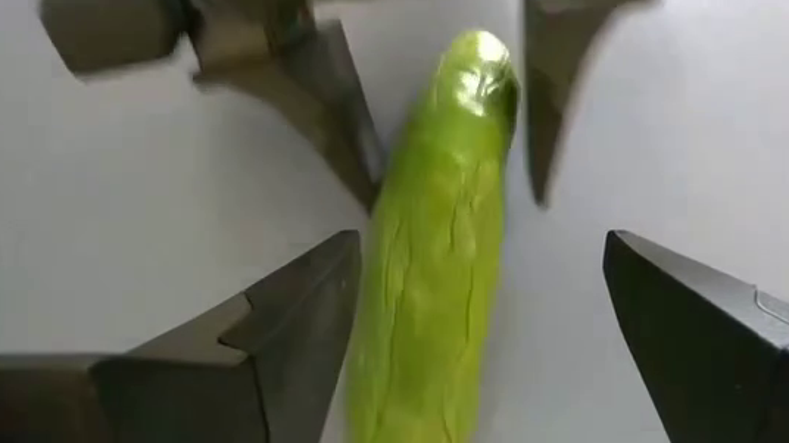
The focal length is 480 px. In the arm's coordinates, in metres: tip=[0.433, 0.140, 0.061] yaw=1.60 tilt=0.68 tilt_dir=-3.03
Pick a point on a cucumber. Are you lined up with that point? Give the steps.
Cucumber: at (437, 222)
Spot straight below the gripper: (499, 275)
Gap right in the picture: about -0.017 m
Gap up in the picture: about 0.012 m
Picture right, in the arm's axes = (cos(yaw), sin(yaw)) = (cos(1.60), sin(1.60)) = (-0.029, 1.000)
Picture up, in the arm's axes = (-sin(yaw), cos(yaw)) = (-1.000, -0.029)
Move = gap right * picture right + gap up * picture up = -0.017 * (-0.029, 1.000) + 0.012 * (-1.000, -0.029) = (-0.012, -0.017) m
Goal = tip + move = (0.433, 0.140) + (-0.012, -0.017) = (0.421, 0.123) m
Length of the move = sqrt((-0.012)^2 + (-0.017)^2) = 0.021 m
Lined up (within 0.02 m)? 0.021 >= 0.02, so no
